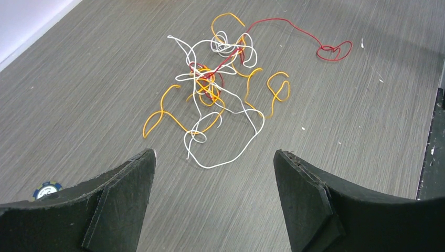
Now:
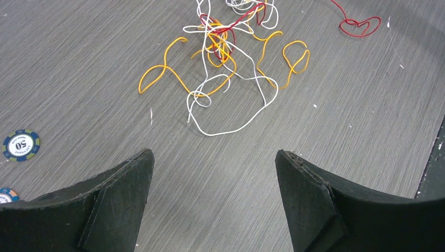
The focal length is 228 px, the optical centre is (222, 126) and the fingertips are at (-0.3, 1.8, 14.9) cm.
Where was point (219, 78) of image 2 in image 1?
[212, 115]
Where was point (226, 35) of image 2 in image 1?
[214, 77]
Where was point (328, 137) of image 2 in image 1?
[319, 156]
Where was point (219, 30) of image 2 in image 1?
[207, 74]
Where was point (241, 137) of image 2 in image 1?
[237, 166]
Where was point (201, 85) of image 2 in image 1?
[196, 124]
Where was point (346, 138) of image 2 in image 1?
[337, 154]
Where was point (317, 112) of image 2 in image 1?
[305, 134]
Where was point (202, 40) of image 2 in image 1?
[193, 85]
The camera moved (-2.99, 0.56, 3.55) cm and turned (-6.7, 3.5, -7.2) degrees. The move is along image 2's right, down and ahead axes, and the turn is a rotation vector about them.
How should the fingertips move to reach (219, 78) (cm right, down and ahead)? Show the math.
In image 1: (212, 115)
Lens distortion: small
With the camera's turn undone = (212, 115) rotated by (6.7, -3.5, 7.2) degrees = (201, 86)
Shift in x = 201 - 219 = -18 px
Pixels from centre = 201 - 222 = -21 px
Depth = (focal length · move right - pixels from centre · move ahead) / shift = (228 · (-2.99) - (-21) · 3.55) / (-18) = (-681.72 - (-74.55)) / (-18) = -607.17 / (-18) = 33.7 cm
Right of the camera = (x - centre x) · depth / focal length = (219 - 222) · 33.7 / 228 = -0.4 cm
Down from the camera = (y - centre y) · depth / focal length = (78 - 126) · 33.7 / 228 = -7.1 cm
Offset = (right, down, depth) - fingertips = (-0.4, -7.1, 33.7) - (-0.3, 1.8, 14.9) = (-0.1, -8.9, 18.8) cm
Would the fingertips close on that exact spot? no
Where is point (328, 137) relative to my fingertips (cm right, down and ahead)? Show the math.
In image 1: (319, 156)
Lens distortion: small
With the camera's turn undone = (319, 156) rotated by (6.7, -3.5, 7.2) degrees = (299, 139)
Shift in x = 299 - 328 = -29 px
Pixels from centre = 299 - 222 = 77 px
Depth = (focal length · move right - pixels from centre · move ahead) / shift = (228 · (-2.99) - 77 · 3.55) / (-29) = (-681.72 - 273.35) / (-29) = -955.07 / (-29) = 32.9 cm
Right of the camera = (x - centre x) · depth / focal length = (328 - 222) · 32.9 / 228 = 15.3 cm
Down from the camera = (y - centre y) · depth / focal length = (137 - 126) · 32.9 / 228 = 1.6 cm
Offset = (right, down, depth) - fingertips = (15.3, 1.6, 32.9) - (-0.3, 1.8, 14.9) = (15.6, -0.2, 18.0) cm
Would the fingertips close on that exact spot? no
